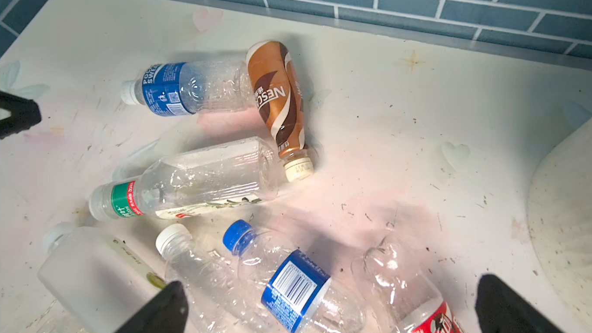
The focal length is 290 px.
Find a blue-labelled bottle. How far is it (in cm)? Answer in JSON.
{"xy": [183, 88], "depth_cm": 35.9}
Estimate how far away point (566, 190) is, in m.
0.27
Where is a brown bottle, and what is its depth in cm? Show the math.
Position in the image: (273, 79)
Opposite edges: (264, 42), (299, 179)
Size in the image = sqrt((299 - 264)^2 + (179 - 42)^2) = 141 px
Actual size: about 16.4 cm
Distance = focal length * actual size / size in the image = 290 * 16.4 / 141 = 33.7 cm
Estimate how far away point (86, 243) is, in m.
0.30
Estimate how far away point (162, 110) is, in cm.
37.5
